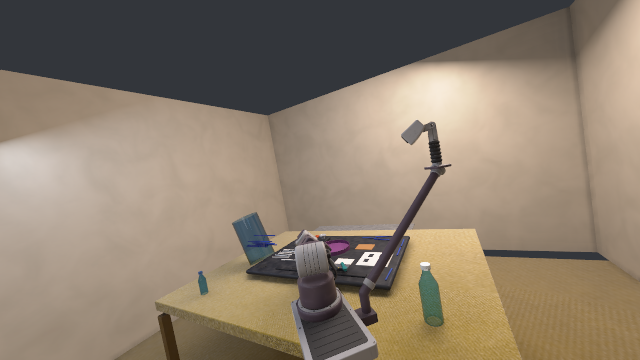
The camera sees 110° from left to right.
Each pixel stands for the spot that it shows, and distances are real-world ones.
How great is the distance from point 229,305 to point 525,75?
3.47 m

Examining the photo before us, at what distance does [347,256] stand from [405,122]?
2292 millimetres

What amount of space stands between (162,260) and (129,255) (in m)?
0.31

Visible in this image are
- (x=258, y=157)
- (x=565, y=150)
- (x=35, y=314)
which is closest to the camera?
(x=35, y=314)

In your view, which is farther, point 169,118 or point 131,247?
point 169,118

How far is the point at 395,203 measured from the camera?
327.2cm

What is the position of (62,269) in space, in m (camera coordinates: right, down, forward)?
(-2.079, 0.723, 1.814)

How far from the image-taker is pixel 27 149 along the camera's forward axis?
173.8cm

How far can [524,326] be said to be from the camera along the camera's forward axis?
1600 millimetres

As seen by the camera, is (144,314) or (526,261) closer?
(144,314)

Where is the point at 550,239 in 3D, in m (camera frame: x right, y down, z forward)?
(2.568, 0.663, 2.503)

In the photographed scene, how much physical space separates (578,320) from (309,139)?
11.293 feet

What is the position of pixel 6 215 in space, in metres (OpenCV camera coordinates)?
(-2.260, 0.256, 1.619)

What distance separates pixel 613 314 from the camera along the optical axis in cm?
157.0

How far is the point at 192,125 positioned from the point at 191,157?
0.43m

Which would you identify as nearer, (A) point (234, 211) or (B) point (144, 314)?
(B) point (144, 314)

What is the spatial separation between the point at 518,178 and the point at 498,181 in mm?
184

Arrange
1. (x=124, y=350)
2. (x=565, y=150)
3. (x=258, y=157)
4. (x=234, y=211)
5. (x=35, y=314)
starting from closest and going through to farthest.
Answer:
(x=35, y=314)
(x=124, y=350)
(x=565, y=150)
(x=234, y=211)
(x=258, y=157)

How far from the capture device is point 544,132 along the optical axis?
2.41 metres

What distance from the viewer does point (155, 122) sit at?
99.95 inches

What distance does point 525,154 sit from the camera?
8.236 feet

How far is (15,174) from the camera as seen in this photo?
1675mm

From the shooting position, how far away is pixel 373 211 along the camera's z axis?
344.9 cm
